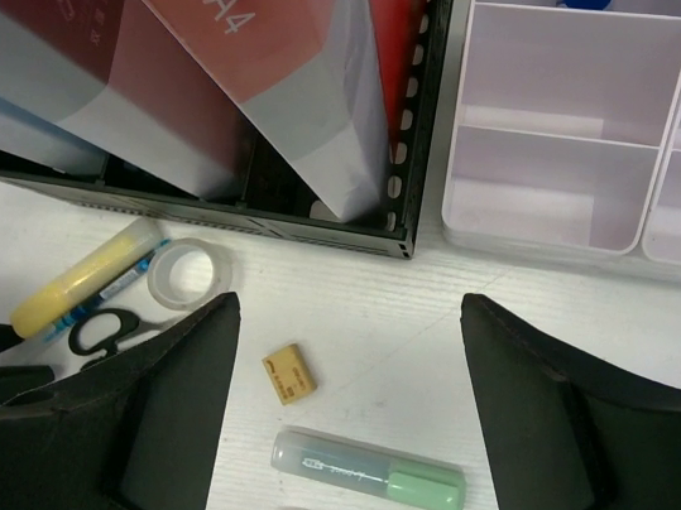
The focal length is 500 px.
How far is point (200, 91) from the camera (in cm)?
20.7
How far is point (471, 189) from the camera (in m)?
0.320
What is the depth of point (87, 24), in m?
0.139
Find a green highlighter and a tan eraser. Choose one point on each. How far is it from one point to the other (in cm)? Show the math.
Green highlighter: at (369, 471), depth ≈ 29.3 cm
Tan eraser: at (289, 374), depth ≈ 31.0 cm
Gap in the image plane ≈ 7.2 cm
Depth gap = 31.0 − 29.3 = 1.7 cm
Straight-line distance = √(gap in the image plane² + depth gap²) = √(7.2² + 1.7²) = 7.4 cm
